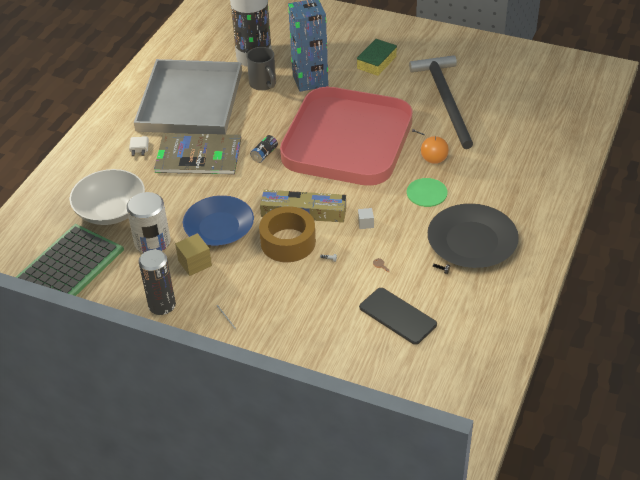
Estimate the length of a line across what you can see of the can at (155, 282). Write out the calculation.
Physical size ≈ 5.0 cm
Opposite edges: (144, 285), (170, 279)
Size in the image = √((170 - 144)² + (285 - 279)²) = 27 px
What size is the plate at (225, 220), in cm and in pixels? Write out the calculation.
Physical size ≈ 14.5 cm
Opposite edges: (183, 220), (253, 220)
Size in the image = 253 - 183 = 70 px
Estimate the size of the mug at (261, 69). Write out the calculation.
Physical size ≈ 10.4 cm
Opposite edges: (259, 47), (263, 90)
Size in the image = √((263 - 259)² + (90 - 47)²) = 43 px
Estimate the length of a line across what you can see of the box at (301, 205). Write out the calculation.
Physical size ≈ 17.6 cm
Opposite edges: (260, 203), (345, 208)
Size in the image = √((345 - 260)² + (208 - 203)²) = 85 px
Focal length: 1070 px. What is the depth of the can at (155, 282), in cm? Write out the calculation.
Distance from the camera = focal length × physical size / size in the image = 1070 × 5.0 / 27 = 198.1 cm
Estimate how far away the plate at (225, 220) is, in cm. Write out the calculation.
Distance from the camera = focal length × physical size / size in the image = 1070 × 14.5 / 70 = 221.6 cm
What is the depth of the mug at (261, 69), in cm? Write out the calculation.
Distance from the camera = focal length × physical size / size in the image = 1070 × 10.4 / 43 = 258.8 cm
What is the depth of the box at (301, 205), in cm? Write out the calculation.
Distance from the camera = focal length × physical size / size in the image = 1070 × 17.6 / 85 = 221.6 cm
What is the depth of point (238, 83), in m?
2.559
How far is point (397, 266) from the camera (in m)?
2.132
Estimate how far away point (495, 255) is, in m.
2.131
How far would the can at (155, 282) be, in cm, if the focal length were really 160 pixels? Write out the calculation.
Distance from the camera = focal length × physical size / size in the image = 160 × 5.0 / 27 = 29.6 cm
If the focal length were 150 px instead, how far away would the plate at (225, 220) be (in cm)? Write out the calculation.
Distance from the camera = focal length × physical size / size in the image = 150 × 14.5 / 70 = 31.1 cm
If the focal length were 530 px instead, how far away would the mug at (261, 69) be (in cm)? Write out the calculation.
Distance from the camera = focal length × physical size / size in the image = 530 × 10.4 / 43 = 128.2 cm
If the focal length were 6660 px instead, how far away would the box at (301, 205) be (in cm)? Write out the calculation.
Distance from the camera = focal length × physical size / size in the image = 6660 × 17.6 / 85 = 1379.0 cm
